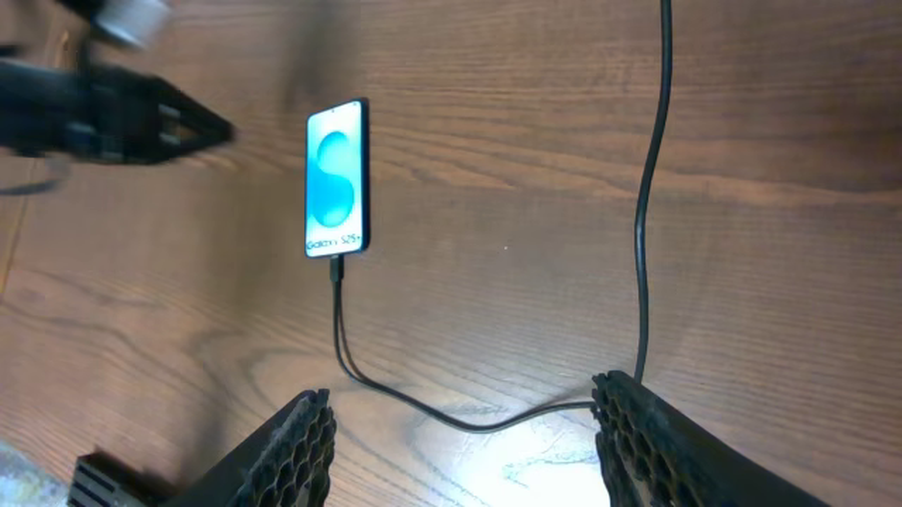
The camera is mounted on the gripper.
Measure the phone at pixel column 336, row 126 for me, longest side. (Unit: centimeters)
Roughly 15.5 centimeters.
